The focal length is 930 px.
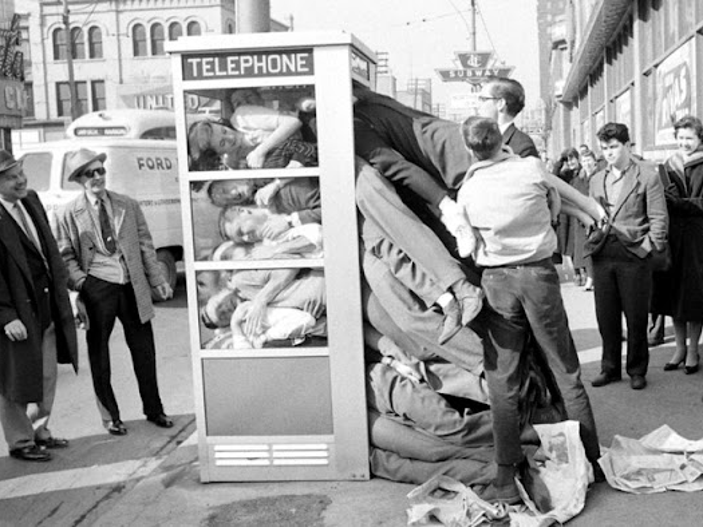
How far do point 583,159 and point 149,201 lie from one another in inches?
225

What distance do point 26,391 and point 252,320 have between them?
1673 millimetres

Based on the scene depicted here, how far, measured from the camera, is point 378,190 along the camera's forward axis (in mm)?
4736

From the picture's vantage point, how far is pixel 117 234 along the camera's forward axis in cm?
620

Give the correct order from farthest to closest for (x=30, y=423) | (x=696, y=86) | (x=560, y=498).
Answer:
1. (x=696, y=86)
2. (x=30, y=423)
3. (x=560, y=498)

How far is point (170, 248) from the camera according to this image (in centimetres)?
1297

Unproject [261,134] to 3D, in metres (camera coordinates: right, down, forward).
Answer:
(-0.48, -0.69, 4.95)

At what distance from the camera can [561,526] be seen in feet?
14.0

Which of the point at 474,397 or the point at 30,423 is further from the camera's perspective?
the point at 30,423

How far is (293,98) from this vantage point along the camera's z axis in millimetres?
4910

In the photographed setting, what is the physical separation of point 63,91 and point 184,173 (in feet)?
163

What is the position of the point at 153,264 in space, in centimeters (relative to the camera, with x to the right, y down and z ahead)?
(-136, 0, 639)

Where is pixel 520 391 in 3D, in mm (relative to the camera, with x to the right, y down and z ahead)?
(834, 632, 4550)

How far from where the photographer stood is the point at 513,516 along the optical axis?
429cm

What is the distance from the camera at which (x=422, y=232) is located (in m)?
4.63

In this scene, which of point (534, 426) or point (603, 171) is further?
point (603, 171)

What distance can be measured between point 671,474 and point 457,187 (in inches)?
73.1

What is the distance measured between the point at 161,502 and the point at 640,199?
3901 millimetres

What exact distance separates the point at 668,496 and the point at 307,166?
2.49m

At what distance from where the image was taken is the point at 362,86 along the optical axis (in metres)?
5.09

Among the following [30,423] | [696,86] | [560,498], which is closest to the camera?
[560,498]

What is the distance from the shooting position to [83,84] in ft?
165

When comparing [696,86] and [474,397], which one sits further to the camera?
[696,86]
